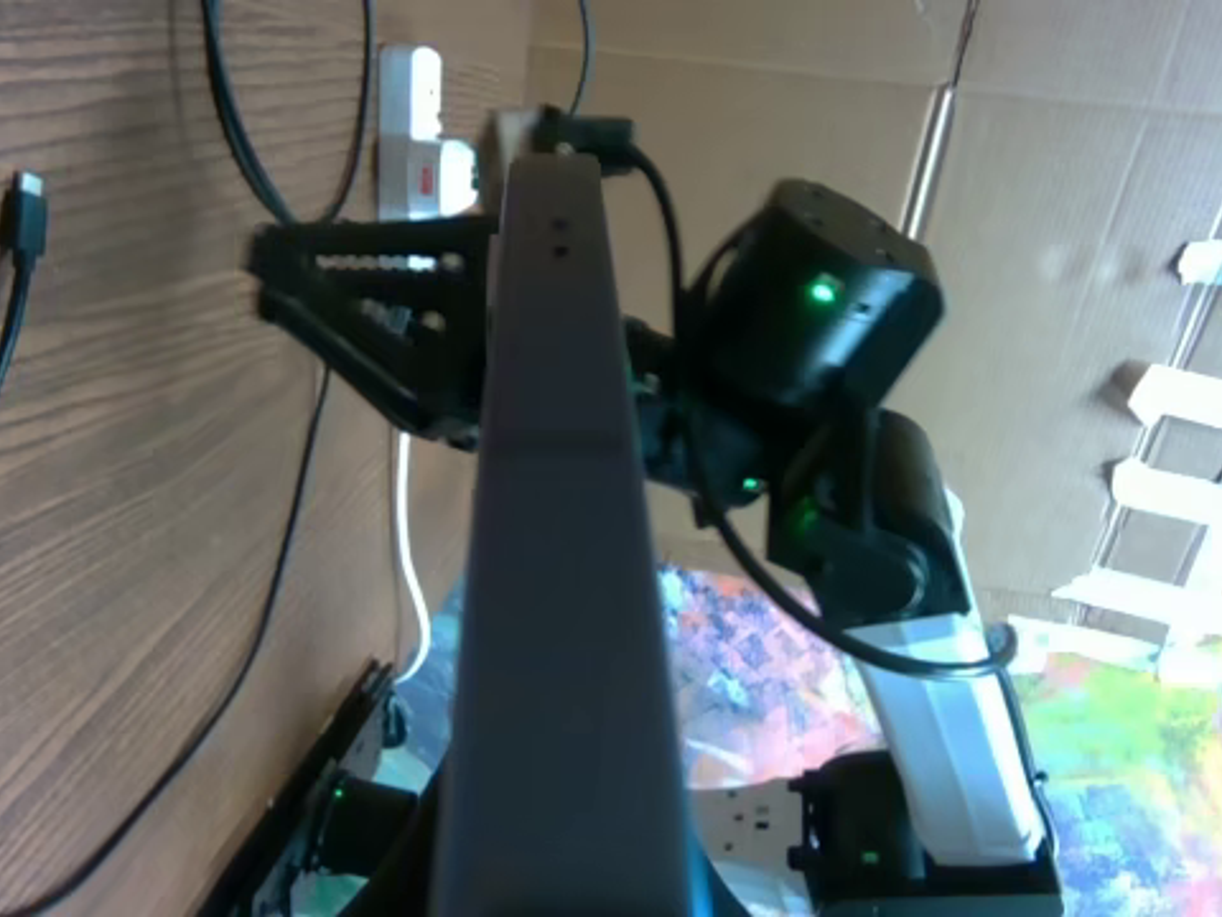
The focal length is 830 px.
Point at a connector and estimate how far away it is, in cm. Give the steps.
Location: (19, 233)
Opposite edges: (18, 257), (30, 174)
Size in pixels = sqrt((30 - 18)^2 + (257 - 174)^2) = 84 px
True size: about 3.0 cm
Distance from the camera = focal length * true size / size in pixels = 830 * 3.0 / 84 = 29.6 cm
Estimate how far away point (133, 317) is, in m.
0.347
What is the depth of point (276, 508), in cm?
50.0
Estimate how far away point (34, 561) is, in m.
0.315
